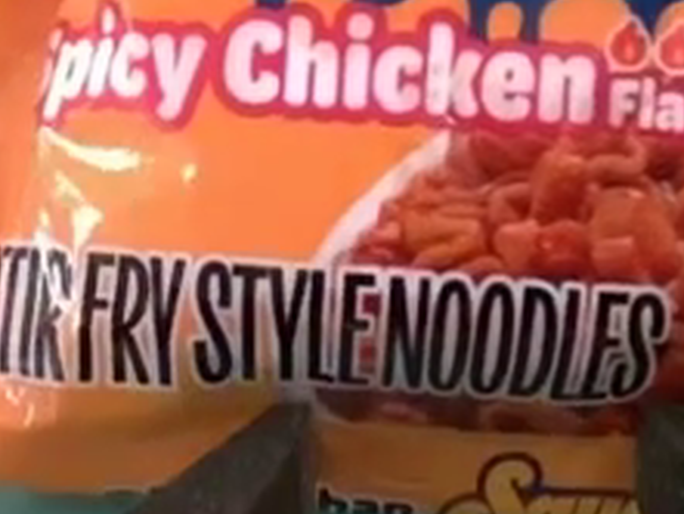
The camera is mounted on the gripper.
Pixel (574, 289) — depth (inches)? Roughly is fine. roughly 4 in
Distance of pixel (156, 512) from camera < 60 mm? no
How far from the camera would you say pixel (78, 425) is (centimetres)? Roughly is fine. roughly 10 cm
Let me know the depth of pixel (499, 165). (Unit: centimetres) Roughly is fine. roughly 10 cm
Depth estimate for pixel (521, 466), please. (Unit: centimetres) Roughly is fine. roughly 10 cm
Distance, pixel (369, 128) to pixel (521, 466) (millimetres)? roughly 38 mm
